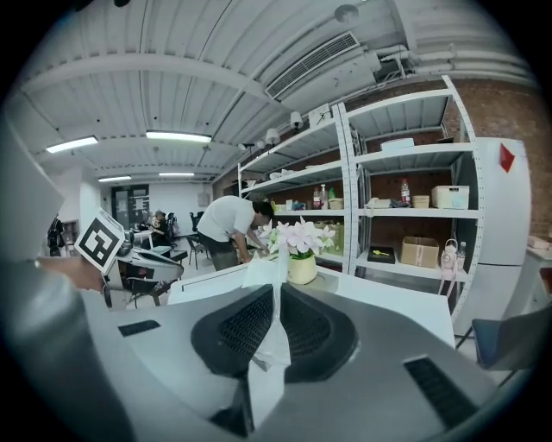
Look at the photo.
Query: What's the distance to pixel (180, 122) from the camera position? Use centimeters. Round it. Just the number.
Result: 182
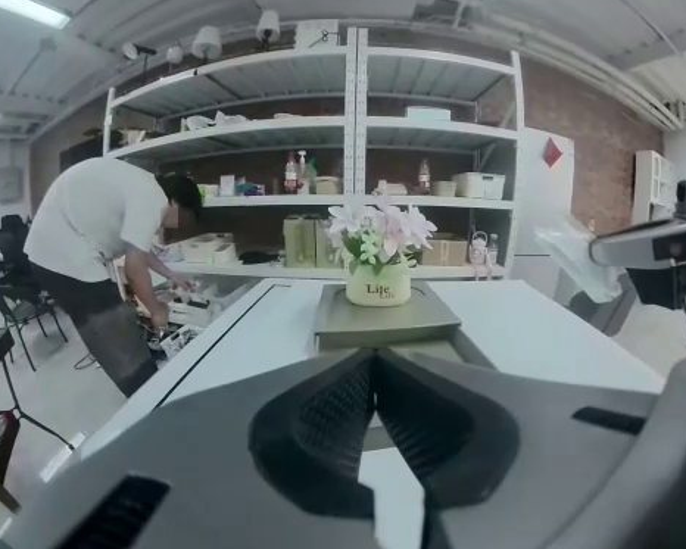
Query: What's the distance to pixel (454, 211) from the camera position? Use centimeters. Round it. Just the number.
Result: 169
